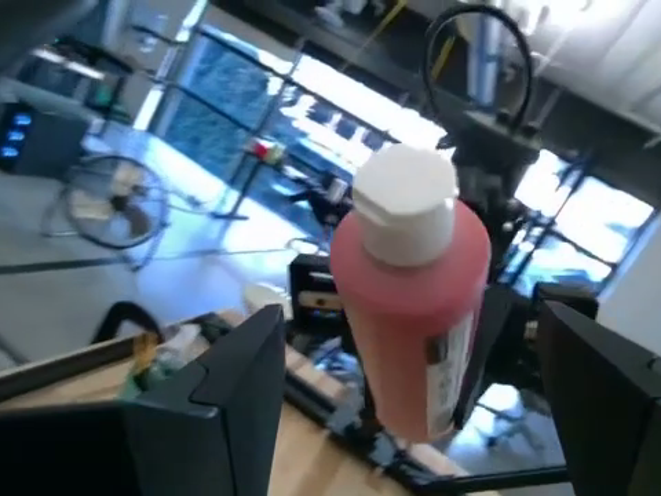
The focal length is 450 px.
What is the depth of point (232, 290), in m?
3.290
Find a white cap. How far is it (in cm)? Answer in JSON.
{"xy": [405, 186], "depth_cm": 11.5}
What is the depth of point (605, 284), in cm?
408.5
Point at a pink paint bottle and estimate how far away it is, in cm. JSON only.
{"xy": [411, 240], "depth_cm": 11.6}
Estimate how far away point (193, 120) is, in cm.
486.5
